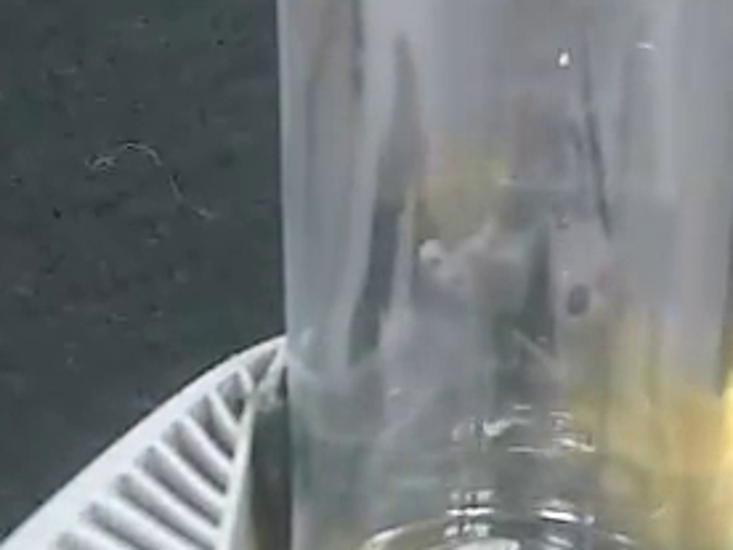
- How far into the scene is the spot at (136, 298), counting from the camera? No need to be exact.
- Around 0.21 m
- The spot at (134, 67) — depth? No need to be exact.
- Around 0.21 m
- What is the true 3D distance from the spot at (30, 134) to the spot at (142, 158)? No need to be exact.
- Around 0.02 m
- How far would I have to move to get from the spot at (25, 126) to the spot at (134, 67) in a straight line? No need to be exact.
- Around 0.02 m
- The spot at (136, 298) to the spot at (67, 524), how far? No need to be exact.
- Around 0.11 m
- What's the distance to the spot at (142, 158) from the camera position? No need to be exact.
- Around 0.21 m
- Tell me: the spot at (67, 524) or the spot at (30, 134), which is nearer the camera?
- The spot at (67, 524)
- How far into the scene is the spot at (107, 375), counting from the camera? No need to be exact.
- Around 0.21 m
